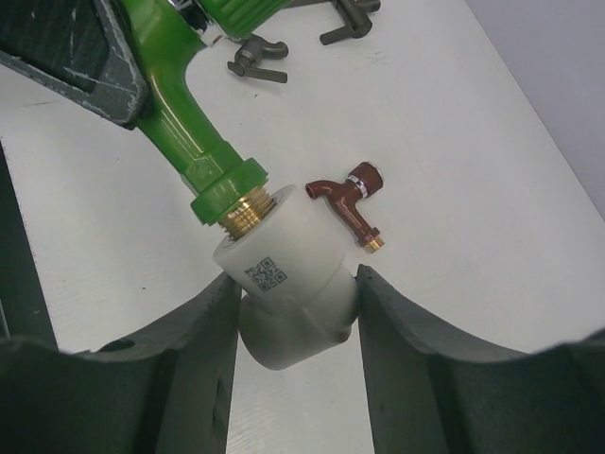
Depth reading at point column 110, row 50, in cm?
9.7 cm.

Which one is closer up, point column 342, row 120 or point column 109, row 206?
Point column 109, row 206.

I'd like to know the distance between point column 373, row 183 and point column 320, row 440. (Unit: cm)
27.1 cm.

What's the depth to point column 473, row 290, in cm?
44.4 cm.

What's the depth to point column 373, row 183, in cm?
41.9 cm.

